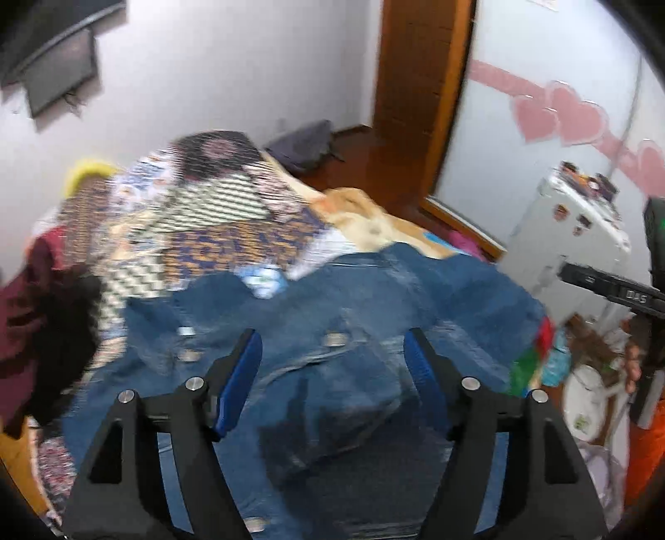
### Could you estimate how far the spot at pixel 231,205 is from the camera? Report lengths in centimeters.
49.3

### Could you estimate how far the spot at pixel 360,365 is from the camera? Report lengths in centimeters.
20.5

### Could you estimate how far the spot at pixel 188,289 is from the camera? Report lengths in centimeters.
30.0

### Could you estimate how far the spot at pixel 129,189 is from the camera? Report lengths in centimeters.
44.4

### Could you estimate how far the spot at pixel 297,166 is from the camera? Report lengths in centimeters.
138.6

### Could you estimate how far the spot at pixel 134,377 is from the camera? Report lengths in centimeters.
21.9

